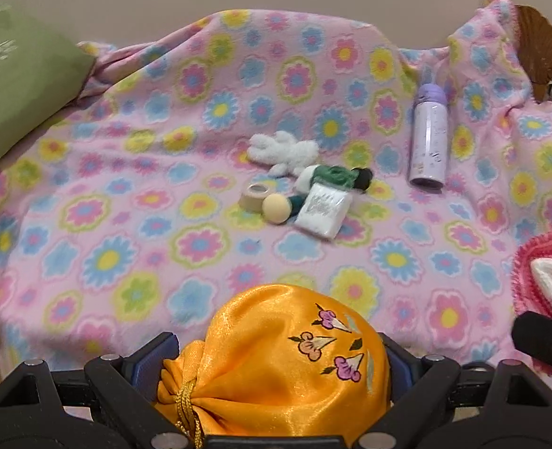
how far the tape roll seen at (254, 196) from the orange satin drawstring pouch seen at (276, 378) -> 374 mm
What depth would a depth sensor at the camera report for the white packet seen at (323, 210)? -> 416 mm
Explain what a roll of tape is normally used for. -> It is normally used for sticking things together or sealing them.
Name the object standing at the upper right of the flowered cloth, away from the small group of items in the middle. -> A bottle with a cap
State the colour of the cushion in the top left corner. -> The cushion is green.
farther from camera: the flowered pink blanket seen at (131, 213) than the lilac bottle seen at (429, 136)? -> no
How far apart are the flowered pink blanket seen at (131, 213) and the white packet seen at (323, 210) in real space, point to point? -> 240 mm
